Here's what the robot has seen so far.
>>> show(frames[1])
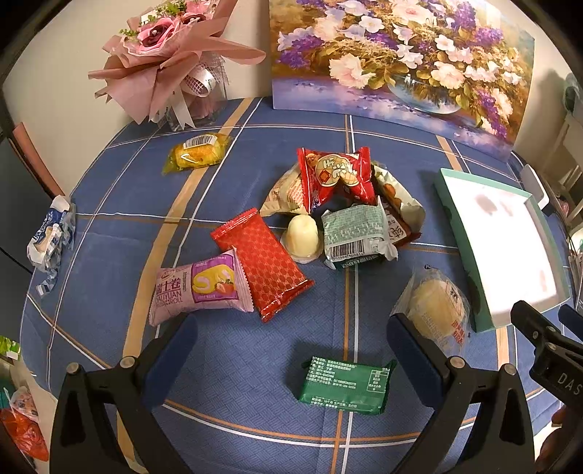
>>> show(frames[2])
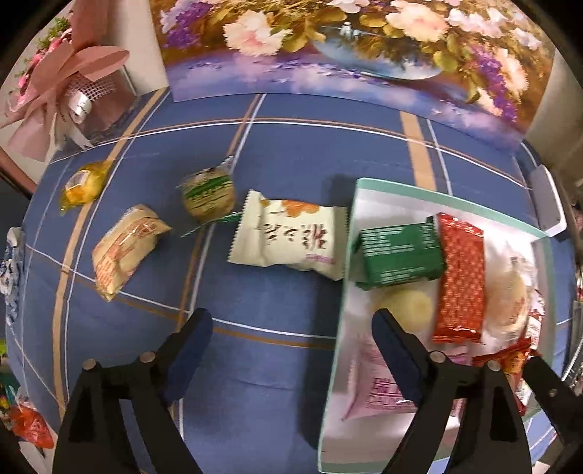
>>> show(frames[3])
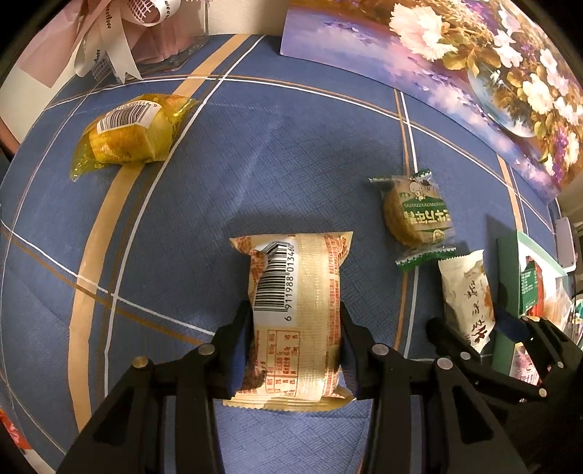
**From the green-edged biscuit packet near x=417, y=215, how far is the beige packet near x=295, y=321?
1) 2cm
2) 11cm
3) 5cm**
2

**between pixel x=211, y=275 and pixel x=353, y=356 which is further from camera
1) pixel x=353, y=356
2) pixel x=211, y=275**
2

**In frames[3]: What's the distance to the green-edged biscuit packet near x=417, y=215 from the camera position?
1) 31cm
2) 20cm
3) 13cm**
3

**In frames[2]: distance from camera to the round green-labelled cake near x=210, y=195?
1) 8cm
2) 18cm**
2

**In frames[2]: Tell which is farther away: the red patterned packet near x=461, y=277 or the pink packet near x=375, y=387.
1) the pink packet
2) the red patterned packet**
2

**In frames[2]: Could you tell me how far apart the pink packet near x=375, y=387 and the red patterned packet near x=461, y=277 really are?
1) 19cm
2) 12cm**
2

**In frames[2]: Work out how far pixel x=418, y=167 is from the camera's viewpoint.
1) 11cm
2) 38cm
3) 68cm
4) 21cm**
4

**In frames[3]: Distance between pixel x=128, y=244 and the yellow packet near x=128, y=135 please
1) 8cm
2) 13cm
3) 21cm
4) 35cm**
1

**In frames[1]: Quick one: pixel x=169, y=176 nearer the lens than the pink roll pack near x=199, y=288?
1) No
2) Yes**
1

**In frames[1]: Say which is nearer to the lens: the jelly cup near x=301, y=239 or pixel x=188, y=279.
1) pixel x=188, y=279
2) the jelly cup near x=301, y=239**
1

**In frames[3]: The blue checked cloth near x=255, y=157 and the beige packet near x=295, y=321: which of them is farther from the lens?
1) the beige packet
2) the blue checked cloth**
2

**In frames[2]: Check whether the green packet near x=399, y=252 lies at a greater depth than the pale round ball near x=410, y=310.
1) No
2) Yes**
2

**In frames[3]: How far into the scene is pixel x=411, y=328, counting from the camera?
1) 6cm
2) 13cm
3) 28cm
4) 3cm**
2

